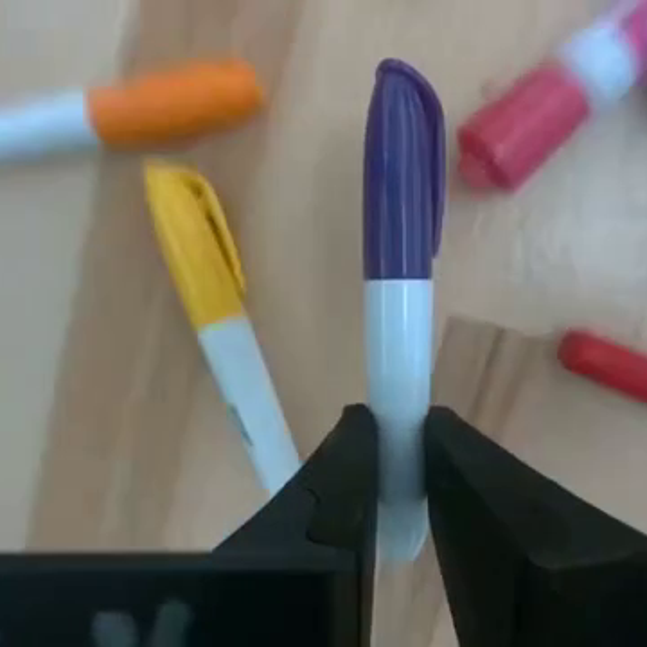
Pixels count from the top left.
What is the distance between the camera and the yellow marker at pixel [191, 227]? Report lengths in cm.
~13 cm
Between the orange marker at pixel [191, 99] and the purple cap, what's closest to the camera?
the purple cap
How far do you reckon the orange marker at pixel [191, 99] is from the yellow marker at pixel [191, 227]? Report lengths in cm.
~3 cm
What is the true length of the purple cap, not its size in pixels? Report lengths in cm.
~4 cm
